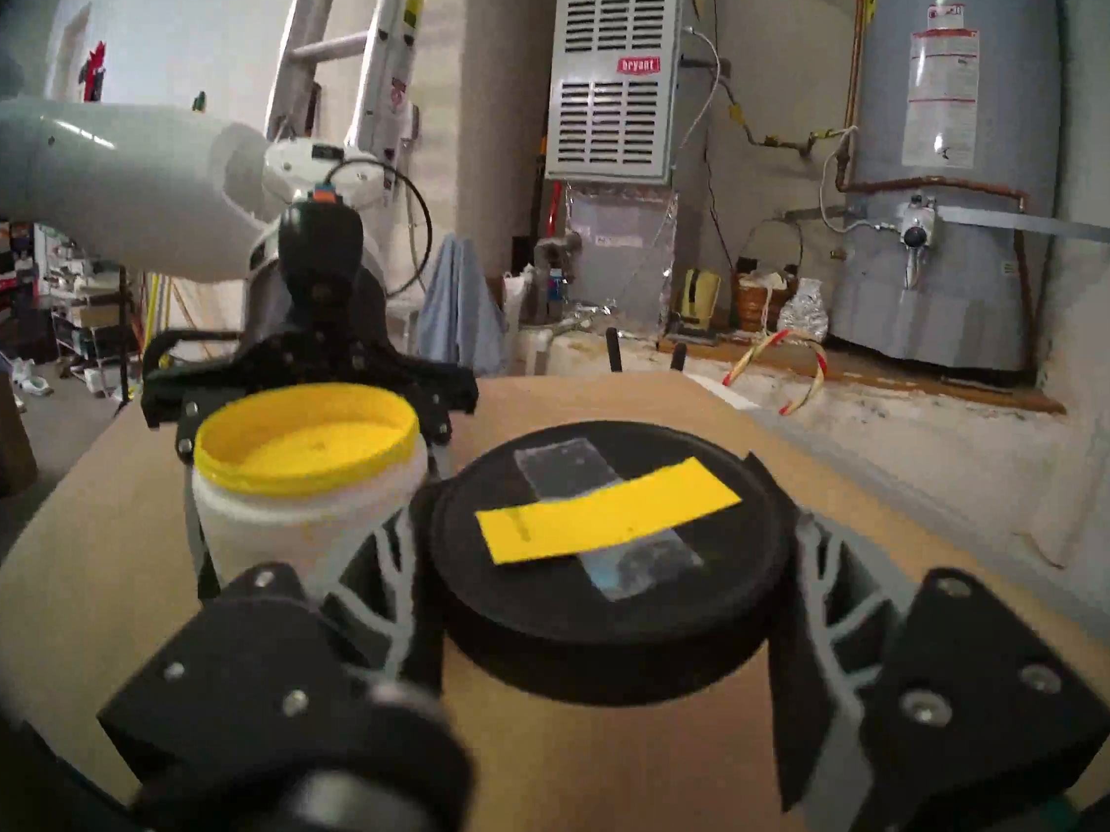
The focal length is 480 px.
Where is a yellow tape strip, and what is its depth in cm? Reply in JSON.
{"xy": [665, 498], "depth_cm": 9.6}
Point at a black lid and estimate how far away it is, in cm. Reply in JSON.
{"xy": [533, 623], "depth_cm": 7.0}
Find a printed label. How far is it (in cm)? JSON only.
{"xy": [940, 125], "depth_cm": 111.9}
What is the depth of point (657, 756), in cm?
12.5
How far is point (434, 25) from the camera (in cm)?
130.2
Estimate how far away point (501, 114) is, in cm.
153.9
